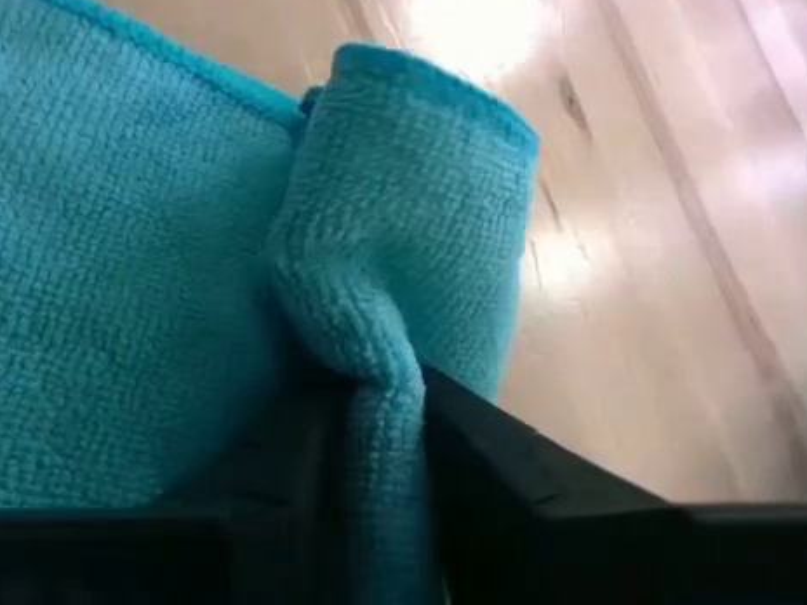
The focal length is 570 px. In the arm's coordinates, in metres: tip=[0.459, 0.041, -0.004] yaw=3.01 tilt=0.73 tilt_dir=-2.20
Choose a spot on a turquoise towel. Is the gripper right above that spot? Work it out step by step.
Turquoise towel: pixel (77, 219)
Going straight down, the gripper lands at: (354, 396)
Offset right in the picture ≈ -0.059 m
Offset up in the picture ≈ 0.031 m
Picture right, in the arm's axes = (cos(yaw), sin(yaw)) = (cos(3.01), sin(3.01)) = (-0.991, 0.131)
Picture up, in the arm's axes = (-sin(yaw), cos(yaw)) = (-0.131, -0.991)
Move = offset right · picture right + offset up · picture up = -0.059 · (-0.991, 0.131) + 0.031 · (-0.131, -0.991) = (0.054, -0.038) m
Target = tip + move = (0.459, 0.041) + (0.054, -0.038) = (0.513, 0.003) m
Length of the move = √(0.054² + (-0.038)²) = 0.066 m
Lined up (within 0.02 m)? 0.066 ≥ 0.02, so no
